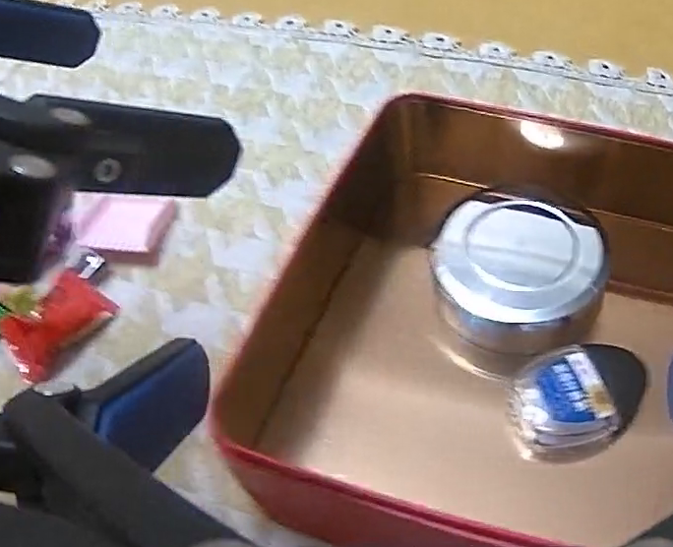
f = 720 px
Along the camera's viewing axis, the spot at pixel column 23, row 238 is 0.11 m out.
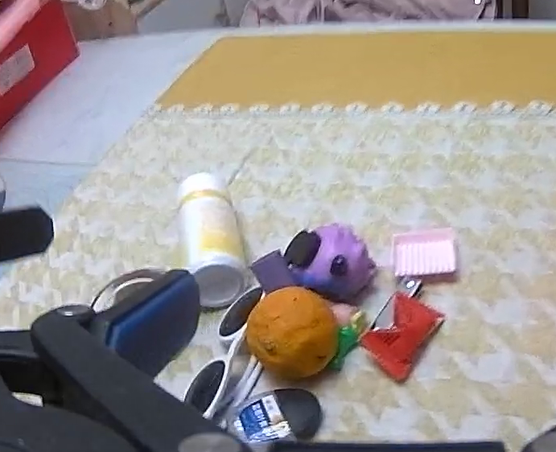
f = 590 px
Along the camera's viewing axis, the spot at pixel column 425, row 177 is 0.47 m out.
